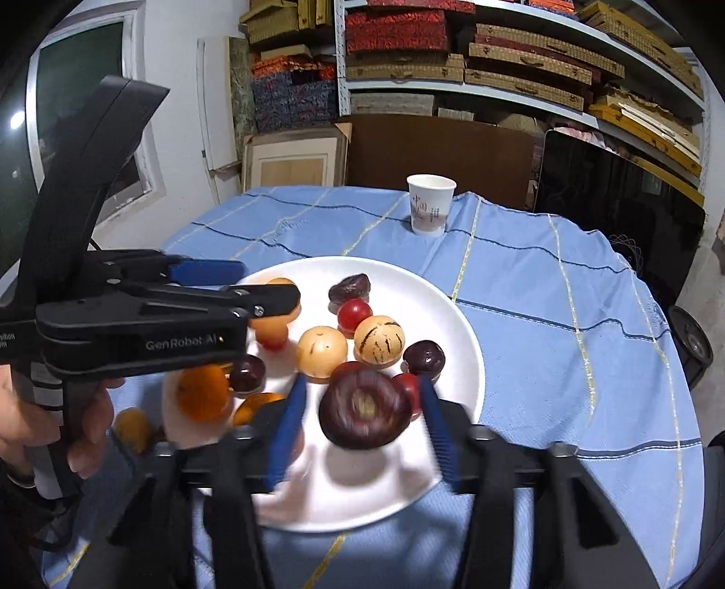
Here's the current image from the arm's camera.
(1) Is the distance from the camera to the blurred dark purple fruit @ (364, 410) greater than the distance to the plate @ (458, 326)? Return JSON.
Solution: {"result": false}
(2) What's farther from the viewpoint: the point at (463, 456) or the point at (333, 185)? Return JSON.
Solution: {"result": "point at (333, 185)"}
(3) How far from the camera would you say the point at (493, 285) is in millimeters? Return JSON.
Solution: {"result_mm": 318}
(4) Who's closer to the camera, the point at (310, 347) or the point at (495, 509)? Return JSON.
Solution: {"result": "point at (495, 509)"}
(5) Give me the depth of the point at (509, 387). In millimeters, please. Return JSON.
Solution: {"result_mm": 212}
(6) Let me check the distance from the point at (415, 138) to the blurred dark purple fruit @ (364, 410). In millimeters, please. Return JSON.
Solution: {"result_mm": 1221}
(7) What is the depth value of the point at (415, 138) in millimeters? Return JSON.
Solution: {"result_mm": 1049}
